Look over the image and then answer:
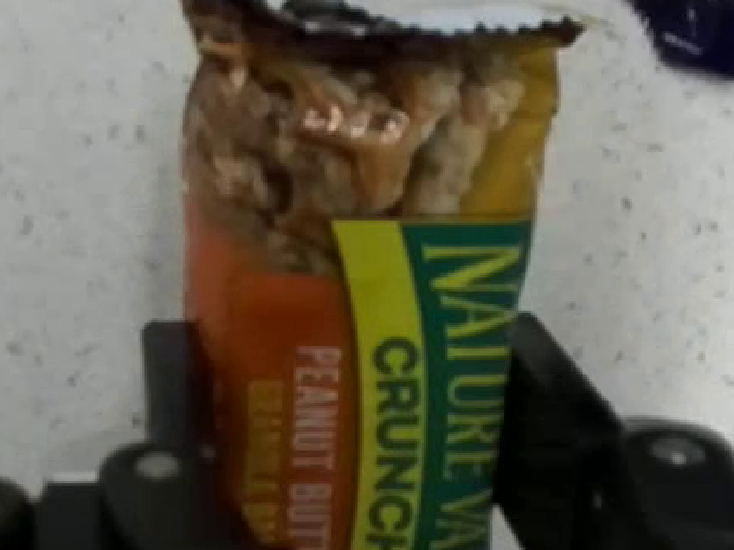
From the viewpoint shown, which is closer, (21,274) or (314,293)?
(314,293)

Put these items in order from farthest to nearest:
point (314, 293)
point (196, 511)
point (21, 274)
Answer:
point (21, 274) > point (314, 293) > point (196, 511)

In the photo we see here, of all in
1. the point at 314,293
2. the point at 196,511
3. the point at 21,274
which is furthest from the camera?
the point at 21,274

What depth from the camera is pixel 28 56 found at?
0.189 metres

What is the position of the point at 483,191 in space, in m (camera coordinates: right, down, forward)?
(0.012, -0.009, 0.146)

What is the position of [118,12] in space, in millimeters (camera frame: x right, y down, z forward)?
(-38, -41, 193)

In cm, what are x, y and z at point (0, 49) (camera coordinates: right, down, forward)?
(-5.6, -3.5, 18.7)

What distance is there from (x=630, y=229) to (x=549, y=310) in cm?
2.1

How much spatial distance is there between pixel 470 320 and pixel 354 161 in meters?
0.024

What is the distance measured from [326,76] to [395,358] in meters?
0.034

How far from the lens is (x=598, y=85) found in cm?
23.1

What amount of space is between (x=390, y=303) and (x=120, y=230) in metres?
0.072

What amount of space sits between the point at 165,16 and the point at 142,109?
1.5 cm

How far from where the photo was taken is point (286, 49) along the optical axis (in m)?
0.135

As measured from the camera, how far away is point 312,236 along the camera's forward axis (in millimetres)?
142

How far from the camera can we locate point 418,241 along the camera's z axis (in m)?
0.145

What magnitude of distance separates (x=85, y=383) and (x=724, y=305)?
12.2cm

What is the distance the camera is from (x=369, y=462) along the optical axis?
0.151m

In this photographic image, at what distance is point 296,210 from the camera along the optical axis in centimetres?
14.1

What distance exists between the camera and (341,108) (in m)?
0.138

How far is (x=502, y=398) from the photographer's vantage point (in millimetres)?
158

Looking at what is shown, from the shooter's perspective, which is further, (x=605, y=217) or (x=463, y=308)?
(x=605, y=217)
